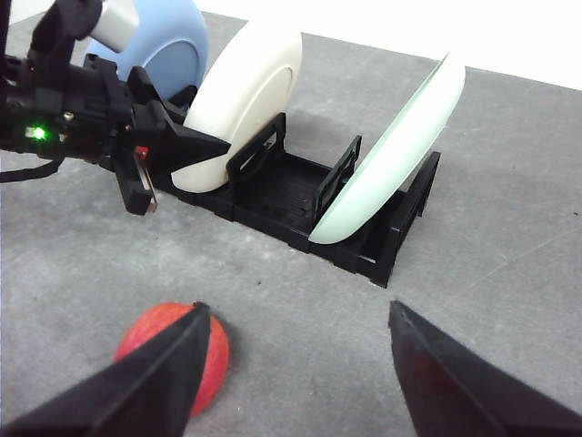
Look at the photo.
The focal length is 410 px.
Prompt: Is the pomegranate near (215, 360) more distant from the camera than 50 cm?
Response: no

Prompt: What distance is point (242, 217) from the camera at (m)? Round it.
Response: roughly 0.43 m

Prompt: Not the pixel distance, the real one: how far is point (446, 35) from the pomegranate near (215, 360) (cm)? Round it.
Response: roughly 62 cm

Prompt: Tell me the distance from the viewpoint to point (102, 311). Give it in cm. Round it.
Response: roughly 36 cm

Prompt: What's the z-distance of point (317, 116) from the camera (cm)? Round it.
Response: roughly 58 cm

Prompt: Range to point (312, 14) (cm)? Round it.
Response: roughly 75 cm

